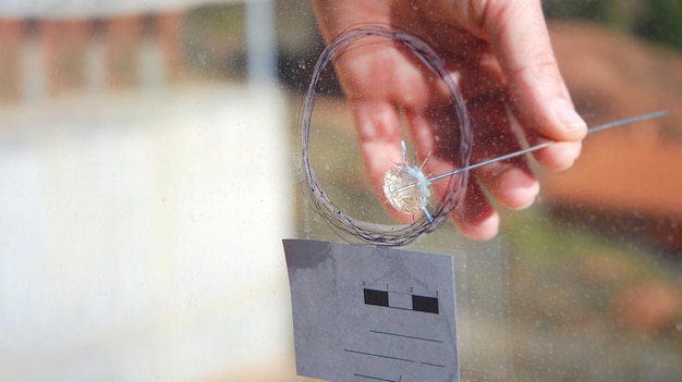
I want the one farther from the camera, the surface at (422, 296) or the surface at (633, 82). the surface at (422, 296)
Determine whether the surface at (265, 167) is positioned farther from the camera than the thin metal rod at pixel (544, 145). yes
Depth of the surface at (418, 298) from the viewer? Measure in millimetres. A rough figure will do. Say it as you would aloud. six hundred sixty-seven millimetres
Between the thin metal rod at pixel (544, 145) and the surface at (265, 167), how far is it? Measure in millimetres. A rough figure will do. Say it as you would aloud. one hundred ninety-nine millimetres
